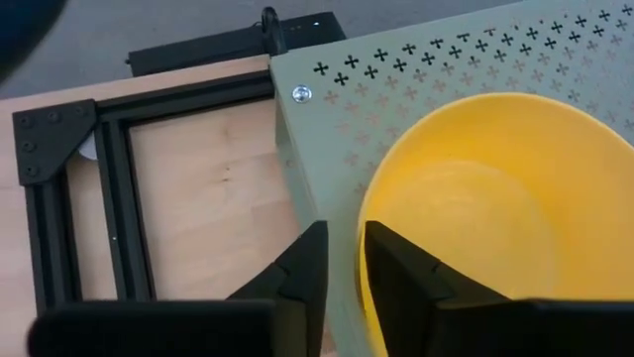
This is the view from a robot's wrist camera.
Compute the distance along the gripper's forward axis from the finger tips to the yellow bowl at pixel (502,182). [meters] 0.041 m from the fingertips.
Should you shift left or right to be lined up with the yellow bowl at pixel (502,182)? Right, no doubt.
